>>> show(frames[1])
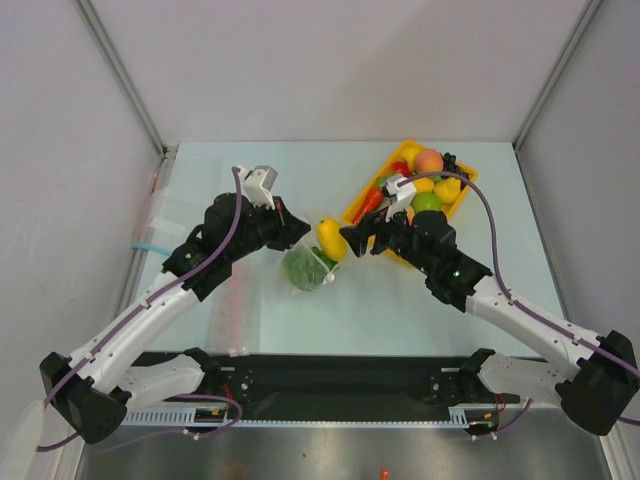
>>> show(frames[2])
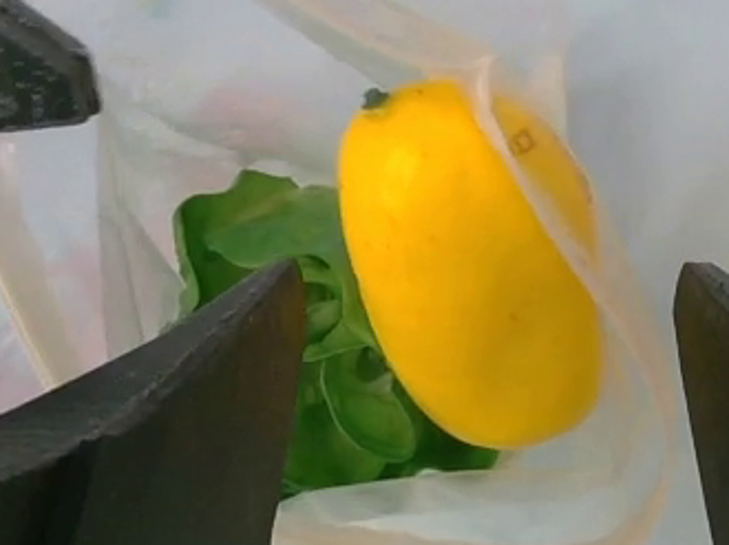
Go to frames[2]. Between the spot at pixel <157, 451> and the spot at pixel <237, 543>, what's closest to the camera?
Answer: The spot at pixel <157, 451> is closest.
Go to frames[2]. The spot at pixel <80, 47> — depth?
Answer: Maybe 7.7 inches.
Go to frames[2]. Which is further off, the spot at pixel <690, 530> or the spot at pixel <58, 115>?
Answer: It would be the spot at pixel <690, 530>.
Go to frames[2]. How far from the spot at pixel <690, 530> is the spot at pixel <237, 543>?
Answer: The distance is about 11.5 inches.
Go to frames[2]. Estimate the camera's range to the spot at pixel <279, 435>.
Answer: Roughly 5.8 inches from the viewpoint.
